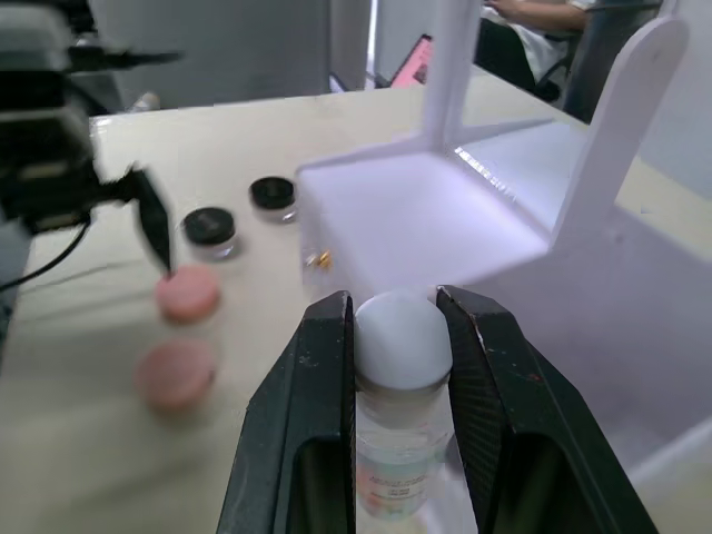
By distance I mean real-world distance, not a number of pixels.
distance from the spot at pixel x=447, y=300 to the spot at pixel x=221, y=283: 35.0 centimeters.
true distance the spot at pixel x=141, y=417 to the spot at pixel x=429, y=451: 27.1 centimeters.
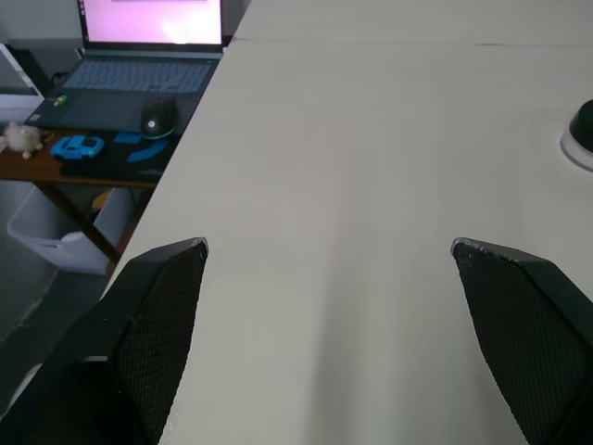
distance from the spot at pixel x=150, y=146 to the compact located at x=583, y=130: 67.3 centimeters.
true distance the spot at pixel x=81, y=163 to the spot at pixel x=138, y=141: 11.9 centimeters.
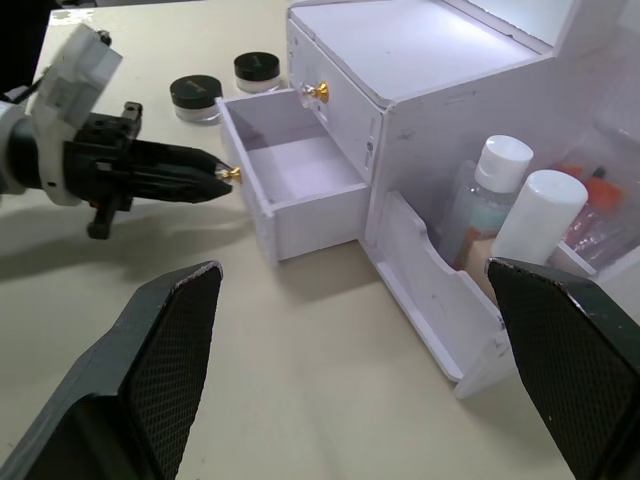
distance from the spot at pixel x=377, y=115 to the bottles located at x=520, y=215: 8.9 centimeters.
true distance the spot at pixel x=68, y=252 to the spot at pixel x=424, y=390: 25.5 centimeters.
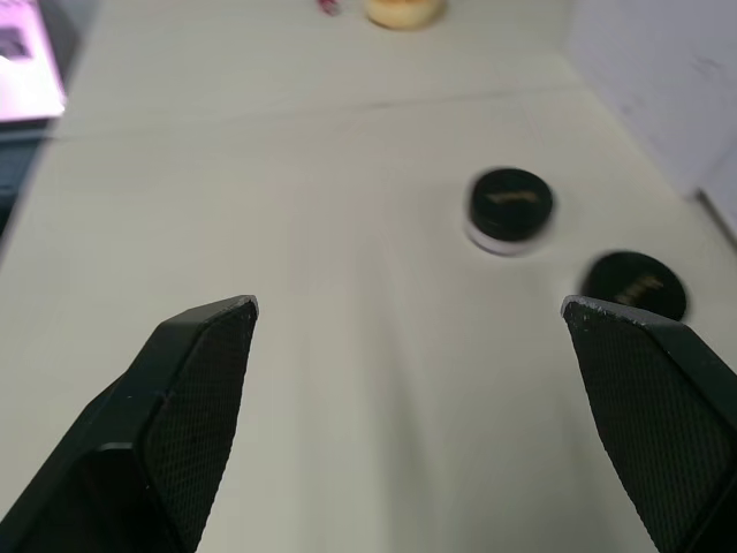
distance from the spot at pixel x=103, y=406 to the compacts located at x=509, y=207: 24.5 centimeters.
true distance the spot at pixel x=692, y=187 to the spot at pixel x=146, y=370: 33.9 centimeters.
